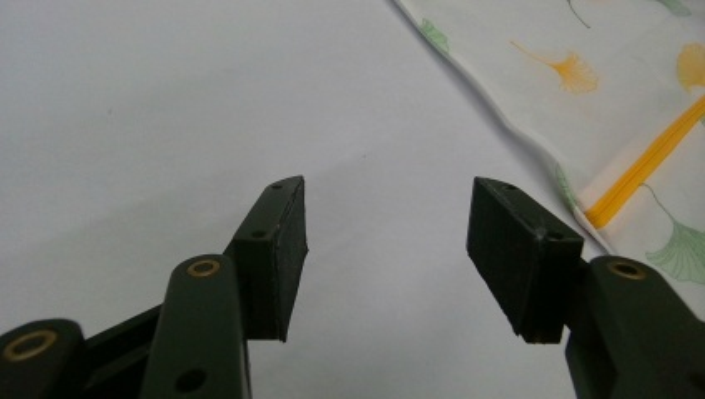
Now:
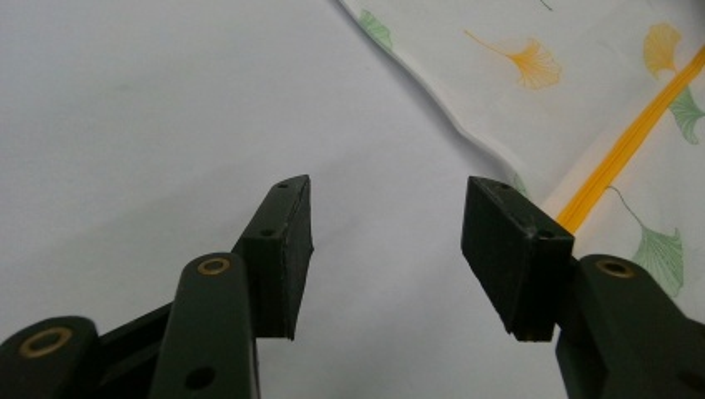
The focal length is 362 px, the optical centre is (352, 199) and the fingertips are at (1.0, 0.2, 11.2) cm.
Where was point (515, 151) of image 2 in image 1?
[557, 145]
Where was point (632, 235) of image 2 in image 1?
[664, 229]
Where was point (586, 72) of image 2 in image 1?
[621, 83]
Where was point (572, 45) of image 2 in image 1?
[609, 59]
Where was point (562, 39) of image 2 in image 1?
[600, 53]
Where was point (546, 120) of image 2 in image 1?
[584, 122]
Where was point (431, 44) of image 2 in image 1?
[482, 50]
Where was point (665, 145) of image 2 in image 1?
[696, 152]
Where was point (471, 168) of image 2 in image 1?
[514, 159]
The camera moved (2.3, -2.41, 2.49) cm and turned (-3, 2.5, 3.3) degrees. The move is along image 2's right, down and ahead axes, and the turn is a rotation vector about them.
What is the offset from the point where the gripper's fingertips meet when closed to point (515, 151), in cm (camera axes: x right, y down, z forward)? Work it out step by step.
Same point in image 1: (557, 145)
Lens distortion: small
Without the rotation = (557, 145) rotated by (3, -2.5, -3.3) degrees = (535, 116)
Shift in y = 116 - 151 = -35 px
Pixels from centre = 116 - 199 = -83 px
Depth = (focal length × move down - pixels from centre × move ahead) / shift = (362 × (-2.41) - (-83) × 2.49) / (-35) = (-872.42 - (-206.67)) / (-35) = -665.75 / (-35) = 19.0 cm
Right of the camera = (x - centre x) × depth / focal length = (515 - 352) × 19.0 / 362 = 8.6 cm
Down from the camera = (y - centre y) × depth / focal length = (151 - 199) × 19.0 / 362 = -2.5 cm
Offset = (right, down, depth) - fingertips = (8.6, -2.5, 19.0) - (1.0, 0.2, 11.2) = (7.6, -2.7, 7.8) cm
Would closing now pinch that exact spot? no
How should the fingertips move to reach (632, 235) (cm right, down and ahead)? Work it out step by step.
Same point in image 1: (664, 229)
Lens distortion: small
Without the rotation = (664, 229) rotated by (3, -2.5, -3.3) degrees = (638, 192)
Shift in y = 192 - 235 = -43 px
Pixels from centre = 192 - 199 = -7 px
Depth = (focal length × move down - pixels from centre × move ahead) / shift = (362 × (-2.41) - (-7) × 2.49) / (-43) = (-872.42 - (-17.43)) / (-43) = -854.99 / (-43) = 19.9 cm
Right of the camera ≈ 15.6 cm
Down from the camera ≈ 2.0 cm
Offset = (right, down, depth) - fingertips = (15.6, 2.0, 19.9) - (1.0, 0.2, 11.2) = (14.6, 1.8, 8.7) cm
Would closing now pinch that exact spot? no
